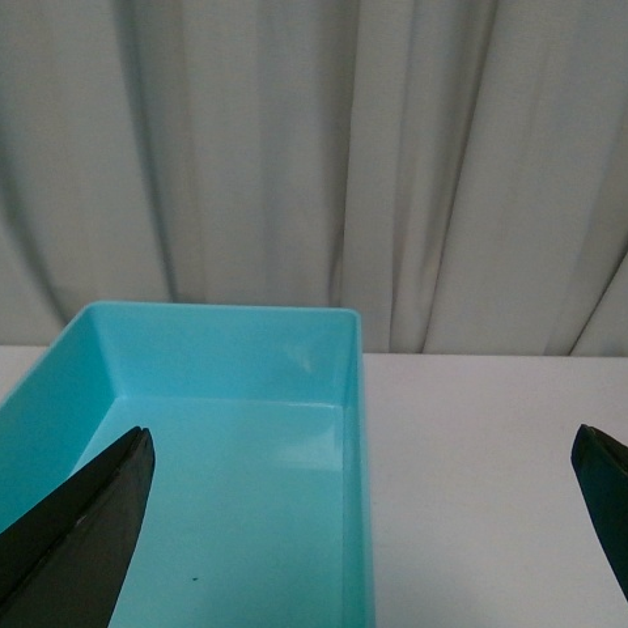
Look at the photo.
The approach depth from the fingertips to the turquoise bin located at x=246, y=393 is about 31.2 cm.
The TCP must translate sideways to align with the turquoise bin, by 6.6 cm left.
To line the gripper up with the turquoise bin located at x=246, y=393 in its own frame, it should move 6.6 cm left and 23.2 cm down.
